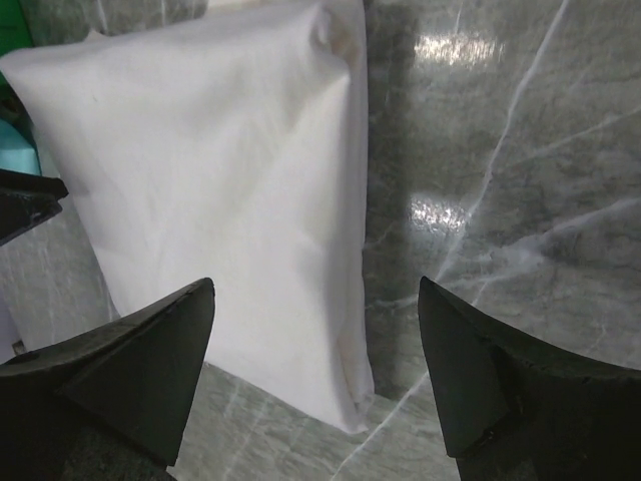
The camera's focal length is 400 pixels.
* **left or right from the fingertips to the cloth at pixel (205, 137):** left
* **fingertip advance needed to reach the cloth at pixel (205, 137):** 7.4cm
